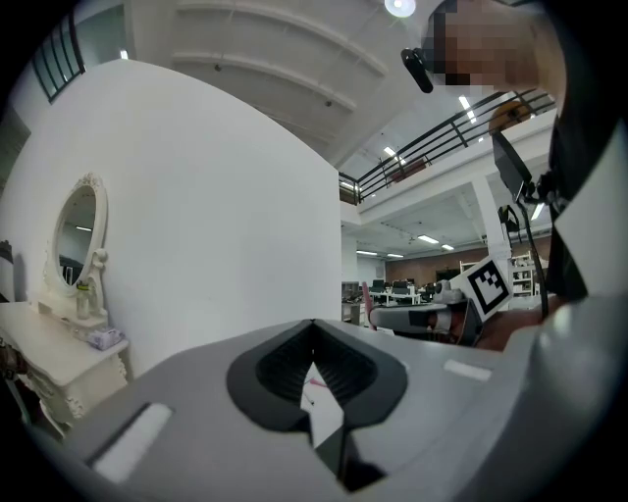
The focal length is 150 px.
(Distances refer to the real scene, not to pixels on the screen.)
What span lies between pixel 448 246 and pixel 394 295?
2793mm

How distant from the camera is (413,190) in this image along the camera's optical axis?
2.17 metres

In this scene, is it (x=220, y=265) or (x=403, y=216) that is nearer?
(x=220, y=265)

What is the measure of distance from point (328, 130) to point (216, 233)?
17.908 feet

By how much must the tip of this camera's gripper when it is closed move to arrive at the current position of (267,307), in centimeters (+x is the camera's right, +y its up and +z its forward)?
(-24.8, -24.4, 63.4)

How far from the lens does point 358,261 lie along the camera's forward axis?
550.0 cm

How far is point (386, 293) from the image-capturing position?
17.742ft

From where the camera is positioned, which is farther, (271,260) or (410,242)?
(410,242)

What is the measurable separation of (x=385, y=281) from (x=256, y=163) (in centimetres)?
688.4

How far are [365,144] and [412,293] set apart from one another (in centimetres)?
579.3

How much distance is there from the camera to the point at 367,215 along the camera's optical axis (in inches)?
120.31

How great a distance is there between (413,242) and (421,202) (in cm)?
325.8

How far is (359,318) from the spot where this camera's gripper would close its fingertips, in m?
4.42

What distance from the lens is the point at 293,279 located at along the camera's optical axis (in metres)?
0.84

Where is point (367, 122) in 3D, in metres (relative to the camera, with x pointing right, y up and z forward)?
(1.526, 3.618, 3.221)

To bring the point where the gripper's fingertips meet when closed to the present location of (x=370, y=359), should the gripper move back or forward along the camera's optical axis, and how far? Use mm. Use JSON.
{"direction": "back", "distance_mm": 55}

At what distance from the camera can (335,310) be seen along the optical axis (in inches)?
36.89

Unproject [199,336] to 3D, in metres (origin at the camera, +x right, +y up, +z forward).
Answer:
(-0.546, -0.414, 0.558)

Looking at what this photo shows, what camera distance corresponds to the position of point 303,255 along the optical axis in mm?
890

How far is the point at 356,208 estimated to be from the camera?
3.25m

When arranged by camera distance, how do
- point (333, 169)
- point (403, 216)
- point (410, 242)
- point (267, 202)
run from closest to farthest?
point (267, 202) → point (333, 169) → point (403, 216) → point (410, 242)

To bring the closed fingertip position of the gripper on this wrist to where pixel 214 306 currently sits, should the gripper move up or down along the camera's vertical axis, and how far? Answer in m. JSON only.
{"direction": "down", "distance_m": 0.214}

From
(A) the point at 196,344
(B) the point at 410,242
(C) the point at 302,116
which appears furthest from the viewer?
(B) the point at 410,242

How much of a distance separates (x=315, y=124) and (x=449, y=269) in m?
7.49

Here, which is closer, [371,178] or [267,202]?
[267,202]

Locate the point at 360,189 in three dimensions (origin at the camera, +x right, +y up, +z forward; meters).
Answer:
(1.257, 1.627, 3.629)

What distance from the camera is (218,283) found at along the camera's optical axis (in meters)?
0.65
